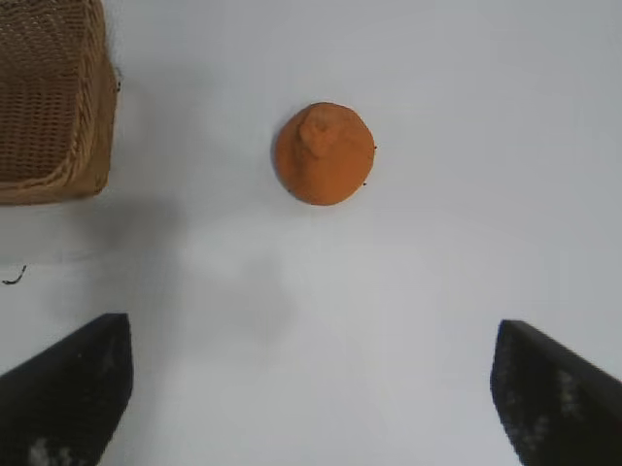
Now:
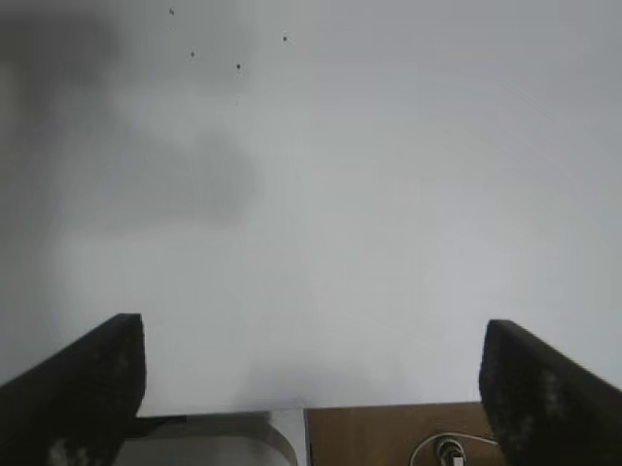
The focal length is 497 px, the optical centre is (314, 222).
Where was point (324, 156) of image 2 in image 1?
[406, 377]
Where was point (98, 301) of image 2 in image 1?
out of view
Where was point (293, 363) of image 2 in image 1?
out of view
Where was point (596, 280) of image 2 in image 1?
out of view
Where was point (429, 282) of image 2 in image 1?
out of view
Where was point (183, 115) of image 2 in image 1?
[276, 331]
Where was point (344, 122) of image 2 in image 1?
[425, 343]
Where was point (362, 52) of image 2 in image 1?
[443, 275]
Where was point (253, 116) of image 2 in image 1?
[339, 333]
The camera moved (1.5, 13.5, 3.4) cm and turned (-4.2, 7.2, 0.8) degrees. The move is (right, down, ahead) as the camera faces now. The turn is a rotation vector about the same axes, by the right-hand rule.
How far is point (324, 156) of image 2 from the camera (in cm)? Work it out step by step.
Same point in image 1: (406, 377)
Lens distortion: small
With the camera's turn undone = (406, 377) rotated by (4.2, -7.2, -0.8) degrees = (343, 335)
Disparity in y = 335 - 156 = 179 px
Pixels from centre = 335 - 222 = 113 px
Depth = (focal length * move down - pixels from centre * move ahead) / disparity = (497 * 13.5 - 113 * 3.4) / 179 = (6709.5 - 384.2) / 179 = 6325.3 / 179 = 35.3 cm
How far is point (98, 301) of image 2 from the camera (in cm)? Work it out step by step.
Same point in image 1: out of view, so can't triangulate
Depth by eye: about 33.9 cm
